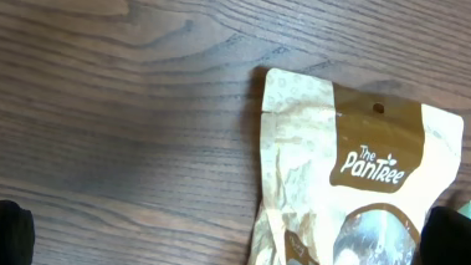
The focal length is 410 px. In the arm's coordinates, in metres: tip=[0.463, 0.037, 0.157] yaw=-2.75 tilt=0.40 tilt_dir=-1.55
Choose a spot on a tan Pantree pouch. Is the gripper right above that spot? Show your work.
Tan Pantree pouch: at (362, 148)
Where the gripper would land: (180, 114)
Gap right in the picture ≈ 0.103 m
Gap up in the picture ≈ -0.015 m
Picture right, in the arm's axes = (cos(yaw), sin(yaw)) = (cos(-2.75), sin(-2.75)) = (-0.924, -0.382)
Picture up, in the arm's axes = (-sin(yaw), cos(yaw)) = (0.382, -0.924)
Move = gap right × picture right + gap up × picture up = 0.103 × (-0.924, -0.382) + (-0.015) × (0.382, -0.924) = (-0.101, -0.025) m
New position = tip + move = (0.463, 0.037) + (-0.101, -0.025) = (0.362, 0.012) m
Distance to move = √((-0.101)² + (-0.025)²) = 0.104 m
Lined up (within 0.02 m)? 0.104 ≥ 0.02, so no
